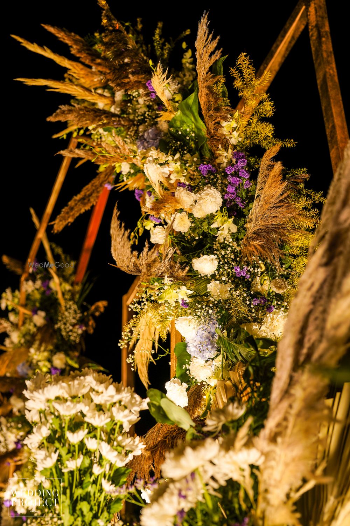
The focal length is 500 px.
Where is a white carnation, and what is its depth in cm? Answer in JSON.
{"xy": [207, 202], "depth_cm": 100.1}
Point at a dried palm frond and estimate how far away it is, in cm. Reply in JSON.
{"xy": [208, 84], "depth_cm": 101.8}
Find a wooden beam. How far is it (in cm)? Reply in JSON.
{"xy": [43, 224], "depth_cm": 179.8}
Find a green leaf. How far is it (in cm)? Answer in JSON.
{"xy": [189, 122], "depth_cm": 109.7}
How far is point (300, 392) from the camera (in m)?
0.566
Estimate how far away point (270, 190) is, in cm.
92.0
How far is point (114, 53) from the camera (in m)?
1.162
